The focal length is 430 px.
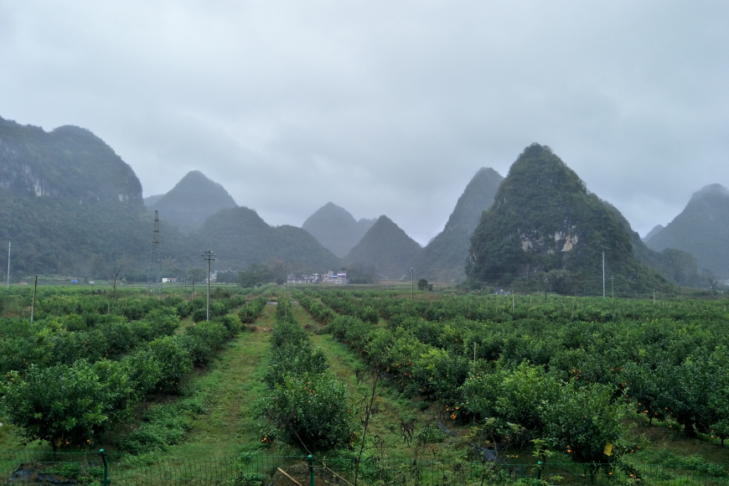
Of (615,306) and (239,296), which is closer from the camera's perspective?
(615,306)

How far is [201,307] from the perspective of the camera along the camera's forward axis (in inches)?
1393

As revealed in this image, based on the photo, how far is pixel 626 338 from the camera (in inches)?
618

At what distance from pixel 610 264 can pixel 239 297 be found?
2372 inches

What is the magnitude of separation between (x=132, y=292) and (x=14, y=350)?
140 ft

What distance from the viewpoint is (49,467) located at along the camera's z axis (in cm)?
720

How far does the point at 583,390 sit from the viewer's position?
7.92 m

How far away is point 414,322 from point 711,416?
15.1 meters

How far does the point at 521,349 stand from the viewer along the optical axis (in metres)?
13.9

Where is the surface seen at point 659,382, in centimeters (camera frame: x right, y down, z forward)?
(635, 301, 920)

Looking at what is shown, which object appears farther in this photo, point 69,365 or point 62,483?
point 69,365

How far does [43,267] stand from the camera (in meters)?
75.1

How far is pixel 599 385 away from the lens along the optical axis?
8.18 m

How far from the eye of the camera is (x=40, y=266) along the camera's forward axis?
74.9 m

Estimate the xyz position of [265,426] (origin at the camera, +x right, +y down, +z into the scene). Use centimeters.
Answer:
(-230, 427, 1002)

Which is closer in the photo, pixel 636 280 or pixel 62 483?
pixel 62 483

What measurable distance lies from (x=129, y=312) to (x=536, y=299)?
40.1 metres

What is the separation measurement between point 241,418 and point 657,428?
34.6 feet

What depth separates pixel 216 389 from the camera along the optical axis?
593 inches

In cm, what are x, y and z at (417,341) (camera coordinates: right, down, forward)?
(183, 339, 1477)

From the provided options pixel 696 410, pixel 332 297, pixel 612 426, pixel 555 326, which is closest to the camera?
pixel 612 426

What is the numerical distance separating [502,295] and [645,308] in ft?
93.1

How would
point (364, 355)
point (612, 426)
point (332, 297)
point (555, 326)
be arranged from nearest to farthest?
point (612, 426) → point (364, 355) → point (555, 326) → point (332, 297)
